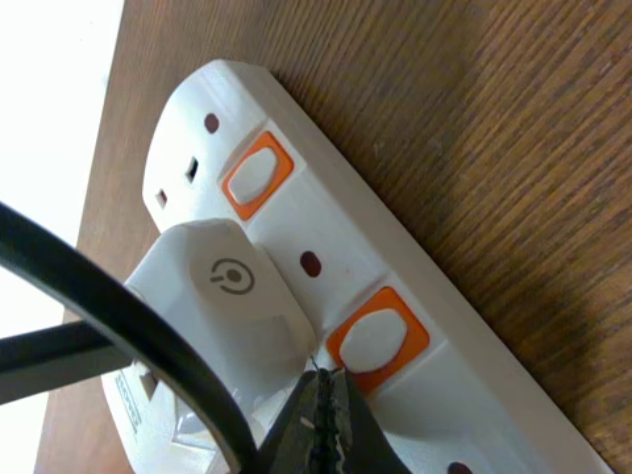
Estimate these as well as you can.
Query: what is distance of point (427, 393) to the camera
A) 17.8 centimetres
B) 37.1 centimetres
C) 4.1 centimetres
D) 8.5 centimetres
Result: D
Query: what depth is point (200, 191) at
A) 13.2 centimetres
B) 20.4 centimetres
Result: A
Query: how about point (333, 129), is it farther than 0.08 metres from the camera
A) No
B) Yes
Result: B
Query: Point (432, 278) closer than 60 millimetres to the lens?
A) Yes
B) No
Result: B
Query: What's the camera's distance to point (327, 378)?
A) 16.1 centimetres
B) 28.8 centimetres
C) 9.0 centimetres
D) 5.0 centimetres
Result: C
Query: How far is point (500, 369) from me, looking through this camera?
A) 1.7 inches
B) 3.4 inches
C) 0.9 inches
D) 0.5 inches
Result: B
